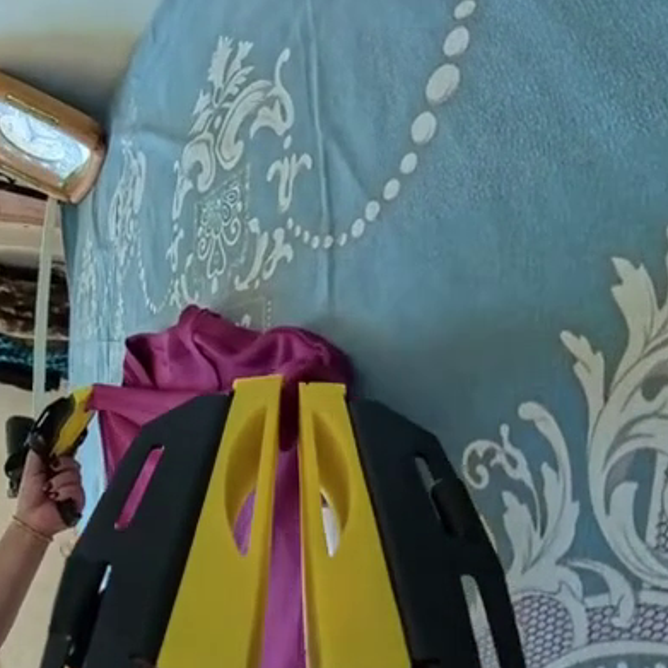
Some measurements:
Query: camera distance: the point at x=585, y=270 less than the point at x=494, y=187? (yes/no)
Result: yes
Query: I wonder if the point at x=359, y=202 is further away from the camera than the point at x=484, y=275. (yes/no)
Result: yes
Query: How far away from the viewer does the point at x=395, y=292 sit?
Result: 0.220 metres
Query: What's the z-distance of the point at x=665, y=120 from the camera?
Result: 0.123 metres
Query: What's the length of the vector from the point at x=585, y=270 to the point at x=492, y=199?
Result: 0.049 metres
